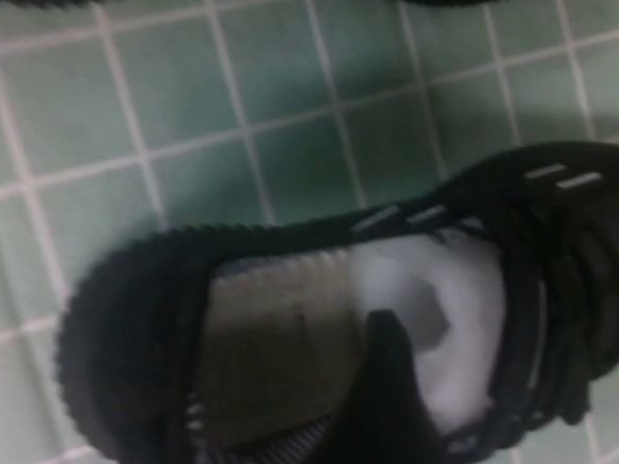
<question>Is it the spot at pixel (427, 114) or the spot at pixel (100, 214) that's closer to the camera?</question>
<answer>the spot at pixel (100, 214)</answer>
<question>Is the spot at pixel (329, 56) in excess of 11 cm from the lens? (Y/N)</question>
<answer>Y</answer>
<question>what is distance of the spot at pixel (197, 195) to the camera
I need it in centimetres.</question>
<answer>24.4 cm</answer>
<question>Measure the spot at pixel (143, 70) to the spot at pixel (427, 114), straight line. I need it in centimetres.</question>
<answer>11.6 cm</answer>
<question>What's the depth to the spot at pixel (143, 70) in centimetres?</question>
<answer>24.0 cm</answer>
<question>The spot at pixel (245, 51) from the spot at pixel (329, 56), distance in centimetres?</question>
<answer>3.4 cm</answer>
<question>distance camera the spot at pixel (331, 46)
I need it in centimetres.</question>
<answer>26.4 cm</answer>
<question>How far away from the viewer does the spot at pixel (245, 51) sit in centimetres?</question>
<answer>25.5 cm</answer>
